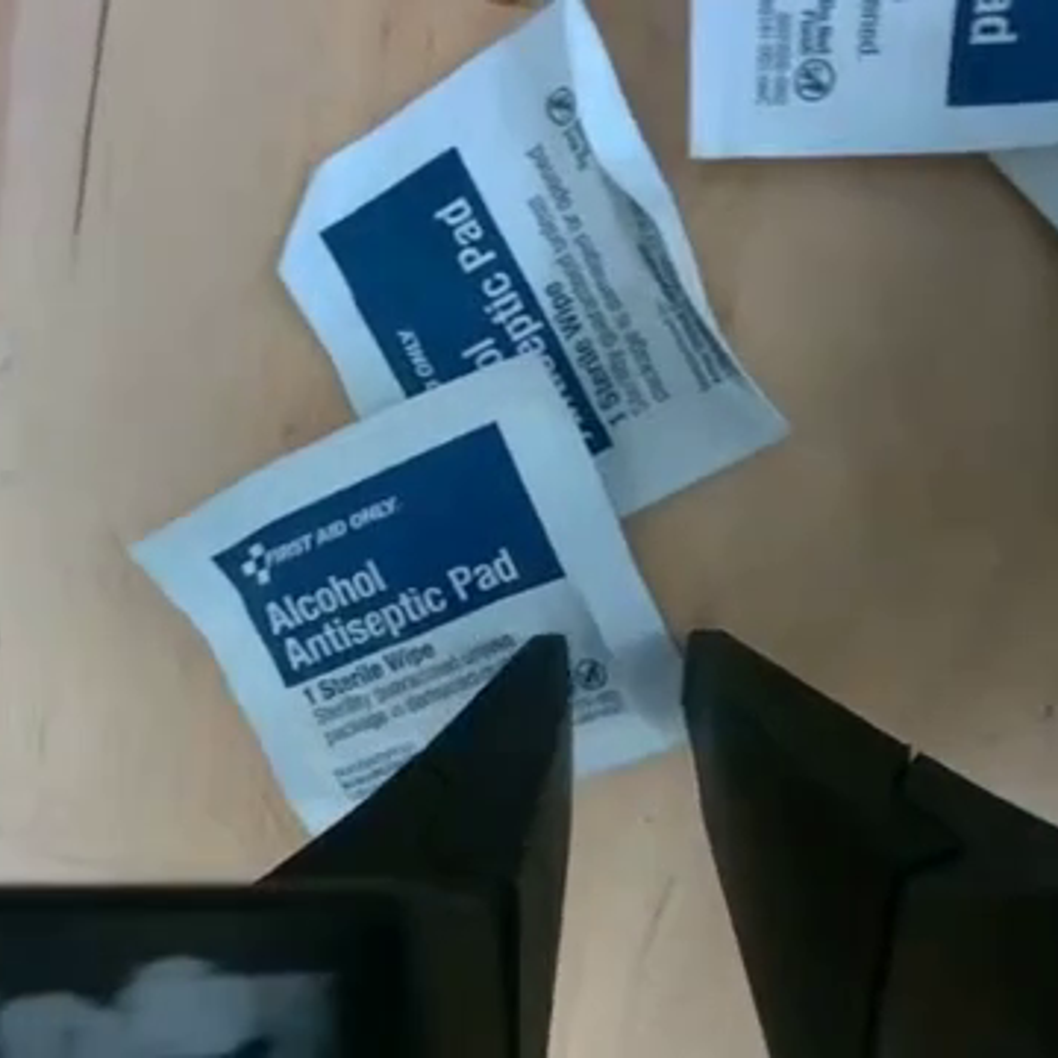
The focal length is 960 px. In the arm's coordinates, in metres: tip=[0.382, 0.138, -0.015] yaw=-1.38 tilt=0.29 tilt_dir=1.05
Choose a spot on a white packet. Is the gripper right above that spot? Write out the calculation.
White packet: at (421, 545)
Where the gripper would land: (656, 685)
Gap right in the picture ≈ -0.025 m
Gap up in the picture ≈ 0.017 m
Picture right, in the arm's axes = (cos(yaw), sin(yaw)) = (cos(-1.38), sin(-1.38)) = (0.190, -0.982)
Picture up, in the arm's axes = (-sin(yaw), cos(yaw)) = (0.982, 0.190)
Move = gap right * picture right + gap up * picture up = -0.025 * (0.190, -0.982) + 0.017 * (0.982, 0.190) = (0.012, 0.028) m
Target = tip + move = (0.382, 0.138) + (0.012, 0.028) = (0.394, 0.166) m
Length of the move = sqrt(0.012^2 + 0.028^2) = 0.030 m
Lined up (within 0.02 m)? 0.030 >= 0.02, so no
